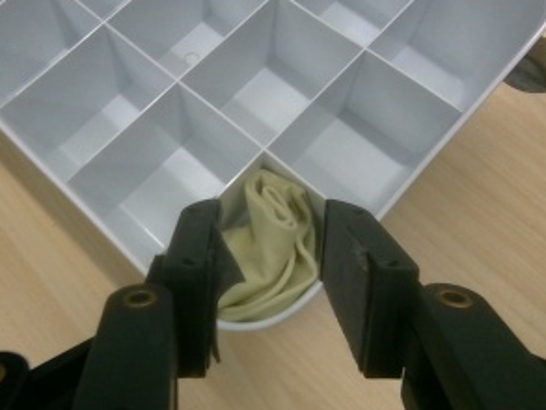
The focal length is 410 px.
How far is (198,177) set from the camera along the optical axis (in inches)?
9.82

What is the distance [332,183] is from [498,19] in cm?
12.2

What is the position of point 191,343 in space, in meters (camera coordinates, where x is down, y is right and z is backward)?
(0.026, -0.016, -0.075)

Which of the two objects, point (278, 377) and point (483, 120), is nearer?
point (278, 377)

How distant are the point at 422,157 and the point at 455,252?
57 millimetres

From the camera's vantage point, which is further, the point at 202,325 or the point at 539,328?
the point at 539,328

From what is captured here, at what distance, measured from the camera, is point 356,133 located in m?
0.259

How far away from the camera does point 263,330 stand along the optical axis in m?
0.223

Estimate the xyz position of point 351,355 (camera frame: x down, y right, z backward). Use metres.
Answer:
(0.080, 0.041, -0.220)

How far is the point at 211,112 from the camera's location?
0.684 ft

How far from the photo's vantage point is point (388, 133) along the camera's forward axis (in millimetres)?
248

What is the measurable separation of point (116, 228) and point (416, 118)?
18.1 centimetres

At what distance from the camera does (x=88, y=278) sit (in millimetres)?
229

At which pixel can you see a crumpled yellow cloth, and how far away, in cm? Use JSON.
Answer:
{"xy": [269, 241], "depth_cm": 17.7}

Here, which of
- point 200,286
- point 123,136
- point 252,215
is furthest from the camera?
point 123,136

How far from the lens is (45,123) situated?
23.7cm

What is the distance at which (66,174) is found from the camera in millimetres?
249

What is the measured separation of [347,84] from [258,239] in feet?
0.347
